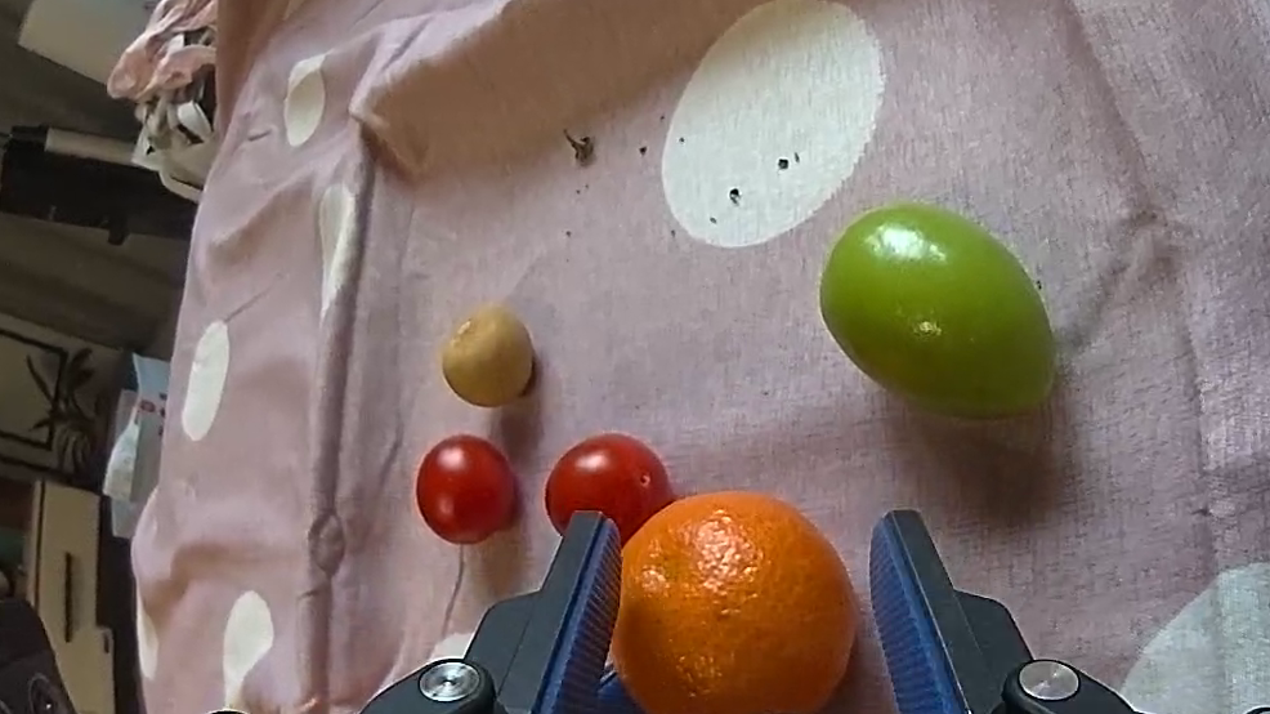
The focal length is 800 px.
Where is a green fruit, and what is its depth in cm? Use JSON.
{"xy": [935, 311], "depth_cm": 12.7}
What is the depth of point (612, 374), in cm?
20.8
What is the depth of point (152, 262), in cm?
163.1
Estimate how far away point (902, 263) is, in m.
0.131
